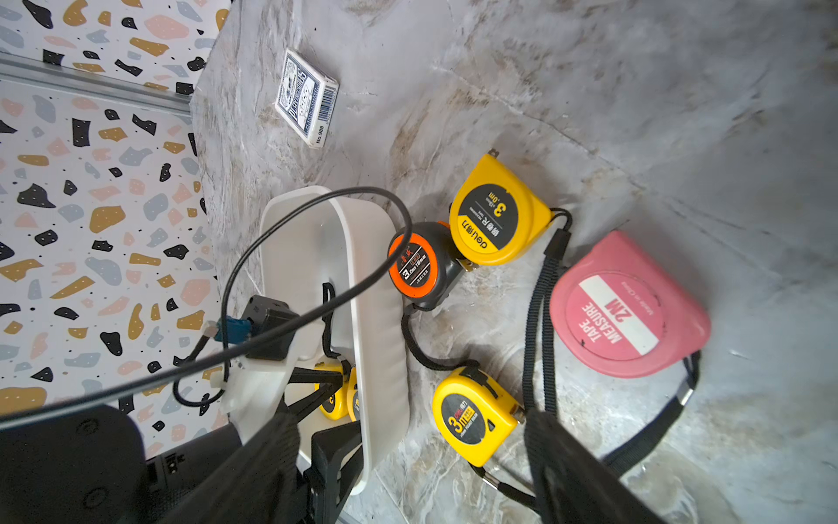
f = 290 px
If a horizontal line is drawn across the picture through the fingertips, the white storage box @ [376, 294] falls above it.
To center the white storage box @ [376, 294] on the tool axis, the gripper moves 3 centimetres to the left and 4 centimetres down.
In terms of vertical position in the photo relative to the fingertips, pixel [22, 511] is further down.
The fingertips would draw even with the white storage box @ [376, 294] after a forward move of 13 centimetres.
